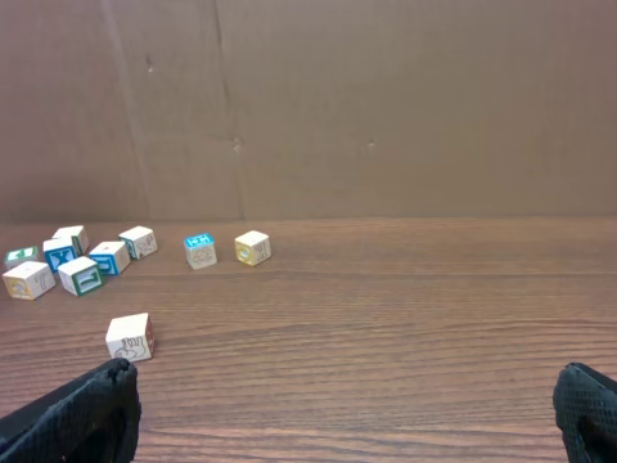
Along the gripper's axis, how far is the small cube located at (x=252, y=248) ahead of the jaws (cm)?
about 37 cm
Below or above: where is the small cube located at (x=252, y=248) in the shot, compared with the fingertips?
above
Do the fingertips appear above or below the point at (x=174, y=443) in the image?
above
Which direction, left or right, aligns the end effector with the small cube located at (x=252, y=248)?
left
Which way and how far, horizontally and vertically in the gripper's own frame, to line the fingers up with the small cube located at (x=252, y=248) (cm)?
left by 13 cm, down by 16 cm
